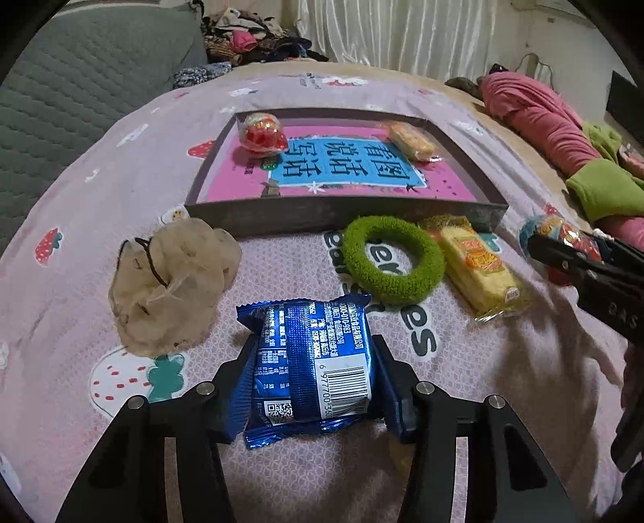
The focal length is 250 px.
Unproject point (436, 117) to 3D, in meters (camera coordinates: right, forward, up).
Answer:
(0.245, 0.394, 0.327)

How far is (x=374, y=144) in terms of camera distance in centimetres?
29.4

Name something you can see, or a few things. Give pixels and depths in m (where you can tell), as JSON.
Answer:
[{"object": "beige scrunchie", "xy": [169, 281], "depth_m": 0.121}, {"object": "shallow grey box", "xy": [488, 211], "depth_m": 0.192}, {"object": "pink book", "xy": [342, 165], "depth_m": 0.253}, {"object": "blue snack packet", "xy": [312, 362], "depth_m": 0.099}, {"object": "yellow biscuit pack", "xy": [412, 141], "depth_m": 0.261}, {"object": "green hair ring", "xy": [392, 257]}]

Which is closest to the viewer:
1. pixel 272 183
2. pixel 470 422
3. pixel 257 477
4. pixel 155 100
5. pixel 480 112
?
pixel 470 422

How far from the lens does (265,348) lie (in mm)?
101

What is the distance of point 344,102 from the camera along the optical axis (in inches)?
15.33

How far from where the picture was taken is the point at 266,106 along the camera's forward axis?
0.364 meters

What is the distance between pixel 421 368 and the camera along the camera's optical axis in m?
0.125

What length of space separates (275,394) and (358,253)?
0.104 m

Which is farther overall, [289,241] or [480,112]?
[480,112]

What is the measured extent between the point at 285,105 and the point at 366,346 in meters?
0.427

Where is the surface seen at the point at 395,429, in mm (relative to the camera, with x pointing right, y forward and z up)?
(26, 68, -50)

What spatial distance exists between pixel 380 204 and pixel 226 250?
0.118 metres

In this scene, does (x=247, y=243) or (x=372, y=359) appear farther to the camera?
(x=247, y=243)

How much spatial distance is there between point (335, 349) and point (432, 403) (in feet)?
0.154

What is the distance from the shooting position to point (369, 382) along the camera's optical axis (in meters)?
0.094

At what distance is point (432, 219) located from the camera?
0.602 feet

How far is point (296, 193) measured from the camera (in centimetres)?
22.1
